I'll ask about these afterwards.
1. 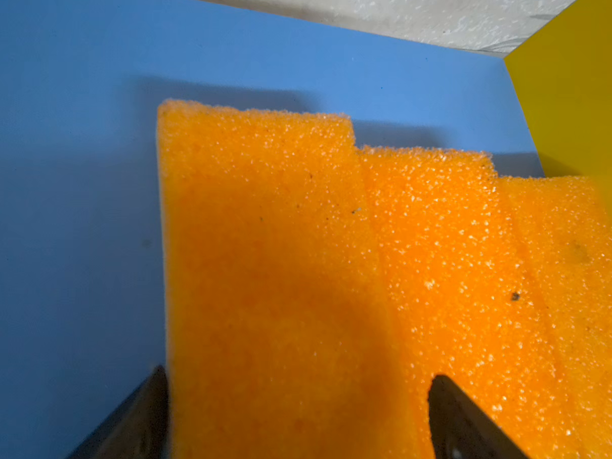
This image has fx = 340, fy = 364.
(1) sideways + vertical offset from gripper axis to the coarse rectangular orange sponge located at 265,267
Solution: Left by 8 mm, up by 27 mm.
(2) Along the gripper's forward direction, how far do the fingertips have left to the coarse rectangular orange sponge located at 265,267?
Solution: About 20 mm.
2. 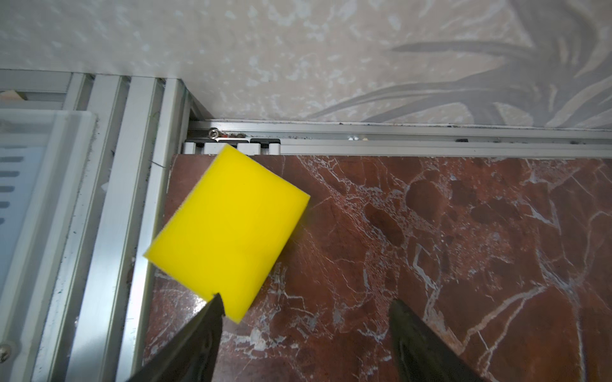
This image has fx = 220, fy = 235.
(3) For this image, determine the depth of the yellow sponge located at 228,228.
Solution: About 136 mm.
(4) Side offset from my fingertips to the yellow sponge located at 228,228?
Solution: Left by 47 mm.
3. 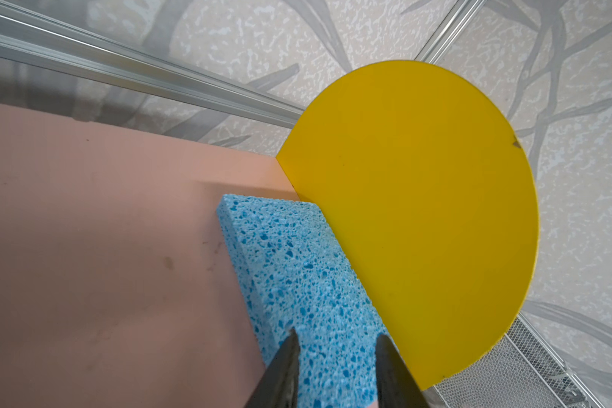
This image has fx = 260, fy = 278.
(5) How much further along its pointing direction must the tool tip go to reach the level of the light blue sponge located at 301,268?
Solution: About 53 mm.
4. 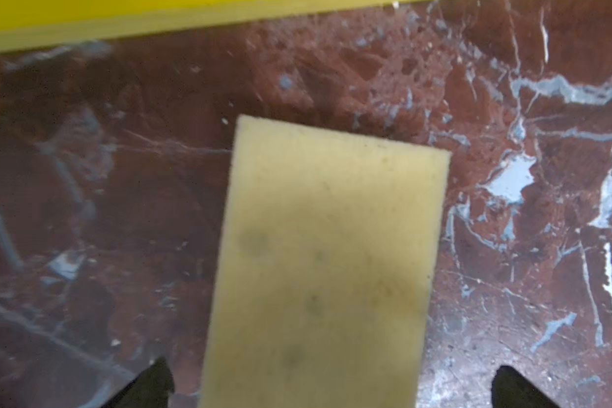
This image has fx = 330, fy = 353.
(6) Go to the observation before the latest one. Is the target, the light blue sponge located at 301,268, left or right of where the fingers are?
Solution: Left.
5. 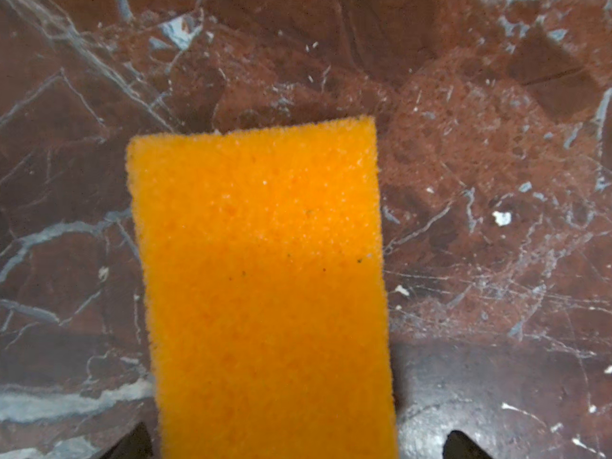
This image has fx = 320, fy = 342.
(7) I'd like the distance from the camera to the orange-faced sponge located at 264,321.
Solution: About 89 mm.
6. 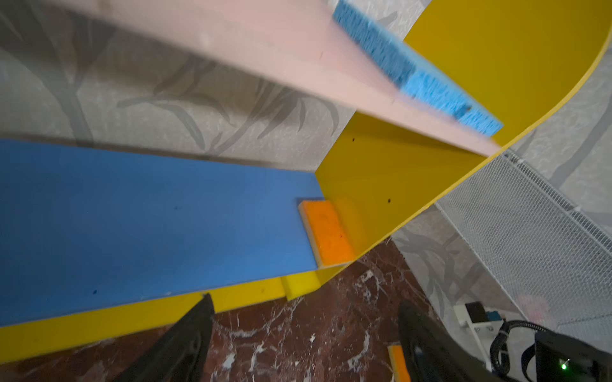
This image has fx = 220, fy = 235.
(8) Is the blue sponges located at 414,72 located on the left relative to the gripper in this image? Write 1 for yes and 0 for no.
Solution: 0
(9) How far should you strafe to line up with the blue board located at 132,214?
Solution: Left by 215 mm.
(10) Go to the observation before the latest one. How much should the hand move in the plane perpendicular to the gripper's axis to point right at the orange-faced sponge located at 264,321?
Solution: Left by 7 mm, up by 36 mm.
